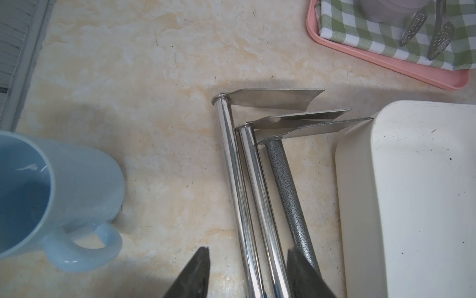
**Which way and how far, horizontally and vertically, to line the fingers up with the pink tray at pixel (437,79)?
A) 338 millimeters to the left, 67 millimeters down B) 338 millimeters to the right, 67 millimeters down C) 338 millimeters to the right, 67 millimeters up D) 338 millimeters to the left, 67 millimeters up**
C

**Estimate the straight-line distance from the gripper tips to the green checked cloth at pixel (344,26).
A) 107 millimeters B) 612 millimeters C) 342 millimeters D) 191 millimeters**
C

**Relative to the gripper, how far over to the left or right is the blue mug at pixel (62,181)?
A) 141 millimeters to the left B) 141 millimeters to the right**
A

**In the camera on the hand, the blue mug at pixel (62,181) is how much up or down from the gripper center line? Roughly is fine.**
11 millimeters up

